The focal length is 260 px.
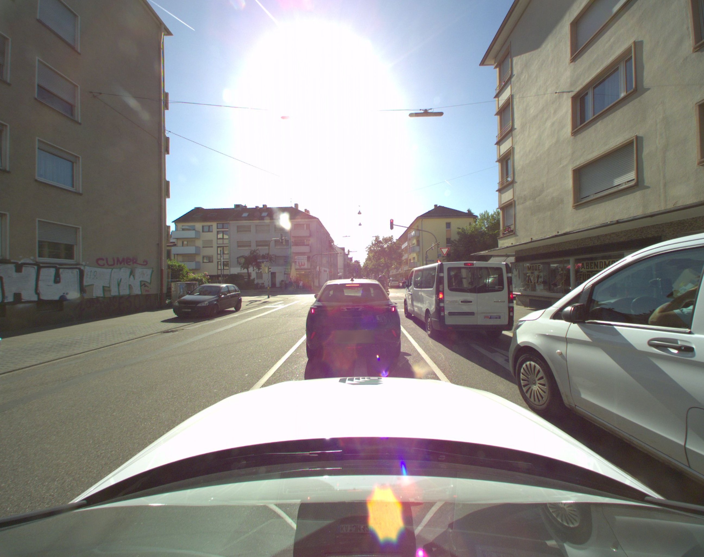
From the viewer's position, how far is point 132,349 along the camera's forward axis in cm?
628

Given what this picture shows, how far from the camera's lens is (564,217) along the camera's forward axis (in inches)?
416

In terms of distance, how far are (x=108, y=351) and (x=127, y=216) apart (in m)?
9.27

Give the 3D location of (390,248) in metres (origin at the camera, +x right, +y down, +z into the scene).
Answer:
(6.92, -5.71, 53.52)

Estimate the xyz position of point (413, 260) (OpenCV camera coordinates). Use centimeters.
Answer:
(1168, -341, 5467)

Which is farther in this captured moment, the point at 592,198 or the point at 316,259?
the point at 316,259

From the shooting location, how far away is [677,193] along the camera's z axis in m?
6.79

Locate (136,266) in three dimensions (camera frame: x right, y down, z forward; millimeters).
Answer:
(-10805, -494, 12917)

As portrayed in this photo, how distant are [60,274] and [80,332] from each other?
10.6ft

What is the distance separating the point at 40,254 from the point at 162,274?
17.6ft

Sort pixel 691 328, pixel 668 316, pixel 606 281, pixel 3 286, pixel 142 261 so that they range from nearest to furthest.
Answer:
pixel 691 328
pixel 668 316
pixel 606 281
pixel 3 286
pixel 142 261

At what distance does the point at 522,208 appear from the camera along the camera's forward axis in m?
13.3

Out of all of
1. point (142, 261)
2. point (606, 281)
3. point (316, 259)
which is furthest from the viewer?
point (316, 259)

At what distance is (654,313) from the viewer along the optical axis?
1.90m

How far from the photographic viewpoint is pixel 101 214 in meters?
11.2

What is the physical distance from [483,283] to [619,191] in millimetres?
6214

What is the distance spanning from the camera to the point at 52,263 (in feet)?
30.8

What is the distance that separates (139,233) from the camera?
1309 centimetres

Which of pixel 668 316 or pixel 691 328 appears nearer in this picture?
pixel 691 328

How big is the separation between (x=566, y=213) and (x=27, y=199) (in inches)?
759

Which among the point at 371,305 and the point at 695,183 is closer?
the point at 371,305

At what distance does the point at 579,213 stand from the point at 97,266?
1923cm

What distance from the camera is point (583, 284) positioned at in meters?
2.57
